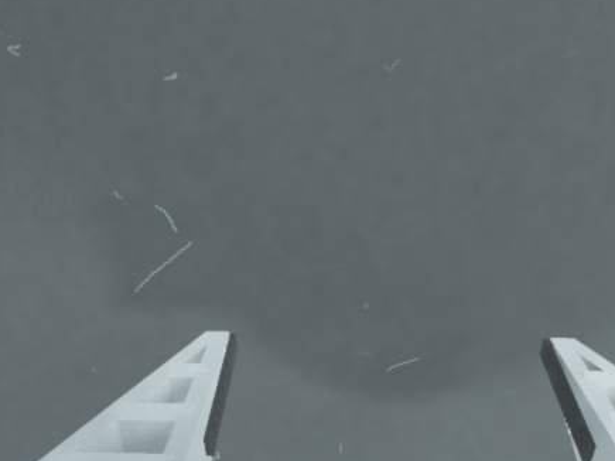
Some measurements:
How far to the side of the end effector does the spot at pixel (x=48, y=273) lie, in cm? 7.7 cm left
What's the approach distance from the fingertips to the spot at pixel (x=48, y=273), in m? 0.018 m
